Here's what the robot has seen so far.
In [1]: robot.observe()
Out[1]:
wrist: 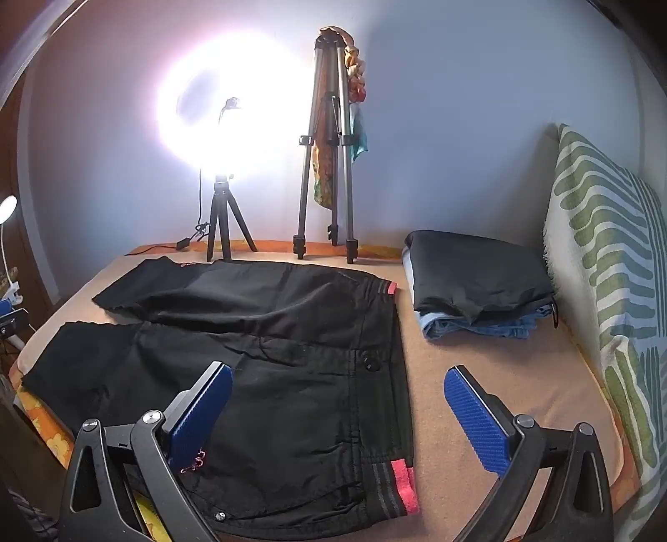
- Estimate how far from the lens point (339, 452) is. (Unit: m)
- 0.180 meters, roughly.
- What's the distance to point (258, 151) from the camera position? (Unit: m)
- Roughly 0.488 meters from the viewpoint.
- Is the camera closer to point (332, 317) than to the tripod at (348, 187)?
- Yes.
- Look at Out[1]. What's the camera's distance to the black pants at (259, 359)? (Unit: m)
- It's roughly 0.263 meters from the lens.
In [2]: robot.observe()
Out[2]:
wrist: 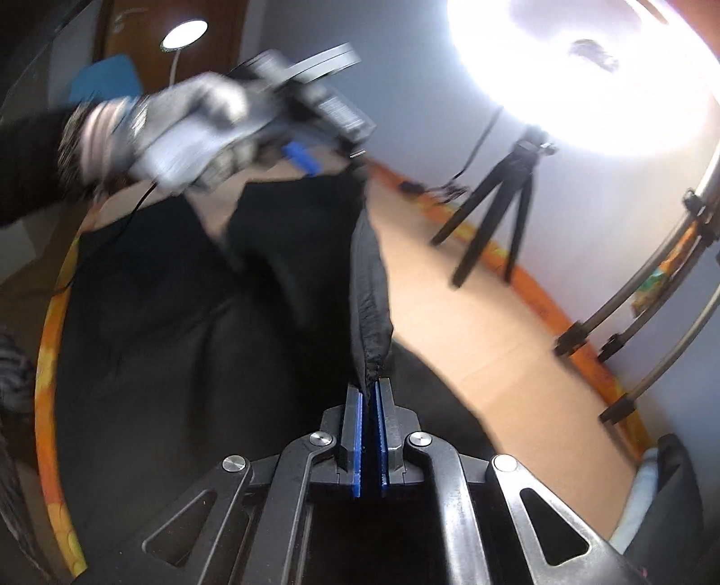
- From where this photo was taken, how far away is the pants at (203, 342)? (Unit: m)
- Roughly 0.181 meters.
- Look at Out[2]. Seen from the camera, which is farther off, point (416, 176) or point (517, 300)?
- That would be point (416, 176).
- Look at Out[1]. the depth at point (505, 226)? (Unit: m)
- I'd estimate 0.528 meters.
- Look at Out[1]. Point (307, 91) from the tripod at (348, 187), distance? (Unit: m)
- Around 0.228 meters.
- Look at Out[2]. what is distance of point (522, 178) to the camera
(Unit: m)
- 0.218 meters or so.
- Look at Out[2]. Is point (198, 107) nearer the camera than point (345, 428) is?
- No.
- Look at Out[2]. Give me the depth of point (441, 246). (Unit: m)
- Maybe 0.346 meters.
